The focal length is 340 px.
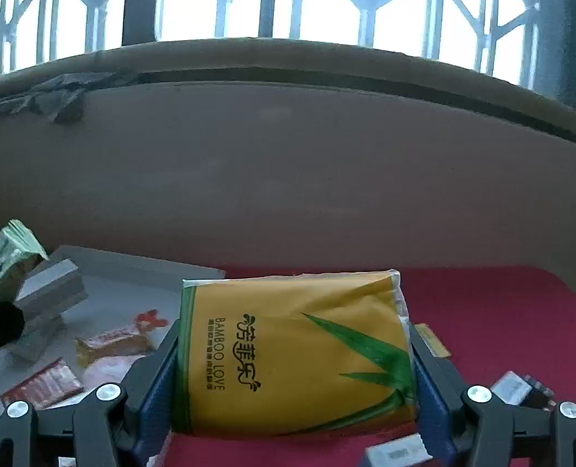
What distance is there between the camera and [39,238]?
450mm

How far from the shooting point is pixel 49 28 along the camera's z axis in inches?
19.26

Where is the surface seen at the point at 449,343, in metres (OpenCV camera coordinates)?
(0.192, 0.131, 0.356)

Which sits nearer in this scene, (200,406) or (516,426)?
(516,426)

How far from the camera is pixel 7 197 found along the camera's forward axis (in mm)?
414

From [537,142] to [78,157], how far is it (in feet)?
2.275

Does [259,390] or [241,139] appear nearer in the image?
[259,390]

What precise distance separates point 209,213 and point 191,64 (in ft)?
0.672

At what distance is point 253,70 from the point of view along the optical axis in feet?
1.332

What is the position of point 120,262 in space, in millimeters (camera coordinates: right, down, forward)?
(-221, 39, 409)

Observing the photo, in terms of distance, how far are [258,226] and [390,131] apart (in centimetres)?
21.8

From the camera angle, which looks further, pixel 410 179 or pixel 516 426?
pixel 410 179

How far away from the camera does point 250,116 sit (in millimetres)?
397

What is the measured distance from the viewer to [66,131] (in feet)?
1.255

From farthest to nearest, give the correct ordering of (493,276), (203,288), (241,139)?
(493,276), (241,139), (203,288)

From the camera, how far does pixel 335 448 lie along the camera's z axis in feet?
0.790

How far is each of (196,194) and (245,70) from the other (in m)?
0.178

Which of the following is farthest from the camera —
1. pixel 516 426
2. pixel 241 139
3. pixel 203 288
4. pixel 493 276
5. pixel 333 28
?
pixel 333 28

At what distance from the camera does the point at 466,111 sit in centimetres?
40.5

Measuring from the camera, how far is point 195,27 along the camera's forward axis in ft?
1.745

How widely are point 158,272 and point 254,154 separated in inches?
7.58

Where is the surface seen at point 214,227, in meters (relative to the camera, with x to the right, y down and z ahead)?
(-0.100, -0.008, 0.457)

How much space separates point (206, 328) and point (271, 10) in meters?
0.550
